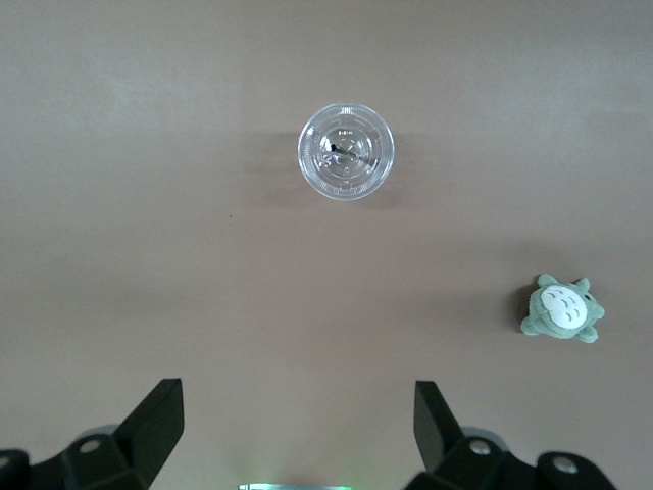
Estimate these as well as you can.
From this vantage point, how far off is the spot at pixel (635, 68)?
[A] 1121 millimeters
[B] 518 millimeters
[B]
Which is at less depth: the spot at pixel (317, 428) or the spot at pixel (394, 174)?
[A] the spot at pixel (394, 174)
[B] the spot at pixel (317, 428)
[A]
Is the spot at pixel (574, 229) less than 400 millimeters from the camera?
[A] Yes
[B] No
[B]
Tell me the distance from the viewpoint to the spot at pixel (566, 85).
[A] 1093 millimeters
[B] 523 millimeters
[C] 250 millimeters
[B]
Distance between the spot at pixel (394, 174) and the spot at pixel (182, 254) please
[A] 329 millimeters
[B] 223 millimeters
[A]
